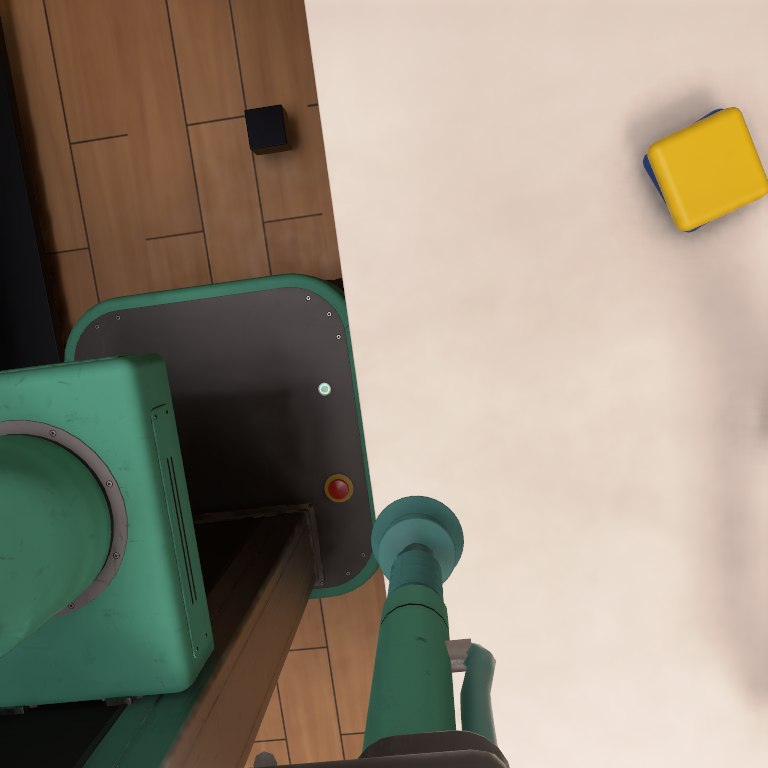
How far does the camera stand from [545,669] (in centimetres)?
54.4

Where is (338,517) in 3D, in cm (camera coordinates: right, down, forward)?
(-7.5, 22.0, 103.9)

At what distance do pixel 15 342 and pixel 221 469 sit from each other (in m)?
0.535

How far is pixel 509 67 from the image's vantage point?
484 mm

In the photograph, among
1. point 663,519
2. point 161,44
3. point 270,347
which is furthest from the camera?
point 161,44

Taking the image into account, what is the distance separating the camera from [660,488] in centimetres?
51.8

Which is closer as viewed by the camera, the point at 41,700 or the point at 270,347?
the point at 41,700

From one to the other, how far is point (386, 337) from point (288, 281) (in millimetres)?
519

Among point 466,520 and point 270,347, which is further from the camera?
point 270,347

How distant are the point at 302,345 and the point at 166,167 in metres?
0.527

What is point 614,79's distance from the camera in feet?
1.578

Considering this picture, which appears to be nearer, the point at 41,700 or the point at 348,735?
the point at 41,700

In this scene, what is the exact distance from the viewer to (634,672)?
1.769 ft

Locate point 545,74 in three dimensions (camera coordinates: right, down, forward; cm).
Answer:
(12.4, -23.7, 48.3)

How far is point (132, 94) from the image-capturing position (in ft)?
4.032

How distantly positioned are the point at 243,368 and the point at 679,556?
0.703 m

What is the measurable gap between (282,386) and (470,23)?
646 millimetres

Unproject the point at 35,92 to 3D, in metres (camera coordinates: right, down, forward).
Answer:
(-0.685, -0.573, 1.240)

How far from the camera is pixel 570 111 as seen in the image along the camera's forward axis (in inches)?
19.12

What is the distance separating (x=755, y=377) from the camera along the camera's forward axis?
0.502m

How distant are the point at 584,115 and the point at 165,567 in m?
0.499

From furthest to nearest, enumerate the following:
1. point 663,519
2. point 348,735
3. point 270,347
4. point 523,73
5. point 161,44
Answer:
1. point 348,735
2. point 161,44
3. point 270,347
4. point 663,519
5. point 523,73

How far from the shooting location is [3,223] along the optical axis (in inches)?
47.25
